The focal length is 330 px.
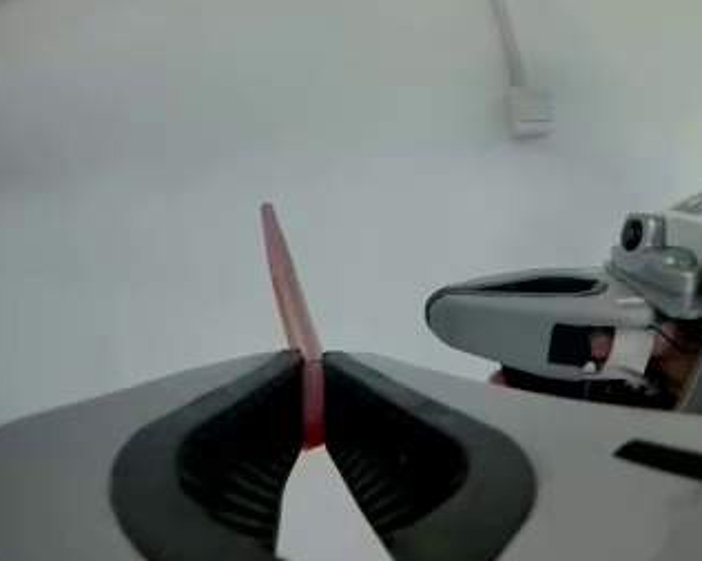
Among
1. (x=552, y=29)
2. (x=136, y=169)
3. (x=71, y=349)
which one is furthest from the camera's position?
(x=71, y=349)

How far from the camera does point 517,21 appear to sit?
0.527 metres

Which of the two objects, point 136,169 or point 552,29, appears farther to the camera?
point 136,169

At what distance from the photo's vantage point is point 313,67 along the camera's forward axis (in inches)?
22.75

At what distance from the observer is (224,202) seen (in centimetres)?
63.9

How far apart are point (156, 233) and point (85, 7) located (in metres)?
0.769

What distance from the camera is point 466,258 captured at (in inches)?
24.29

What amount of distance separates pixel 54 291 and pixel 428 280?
943mm

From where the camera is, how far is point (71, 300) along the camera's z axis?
0.721 metres

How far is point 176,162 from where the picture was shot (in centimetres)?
63.5

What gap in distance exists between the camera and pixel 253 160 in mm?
620

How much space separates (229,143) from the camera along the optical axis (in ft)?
2.026

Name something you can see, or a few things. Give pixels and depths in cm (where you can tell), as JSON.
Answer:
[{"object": "white wall", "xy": [153, 67], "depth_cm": 60.2}, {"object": "pencil", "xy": [286, 284]}]

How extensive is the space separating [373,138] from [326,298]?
0.318 m

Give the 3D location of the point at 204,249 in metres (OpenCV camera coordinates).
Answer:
(-0.303, -0.056, 0.659)

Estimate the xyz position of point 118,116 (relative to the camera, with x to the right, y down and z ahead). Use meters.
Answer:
(-0.569, -0.375, 0.630)

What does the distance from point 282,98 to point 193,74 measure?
0.233m

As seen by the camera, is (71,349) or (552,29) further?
(71,349)
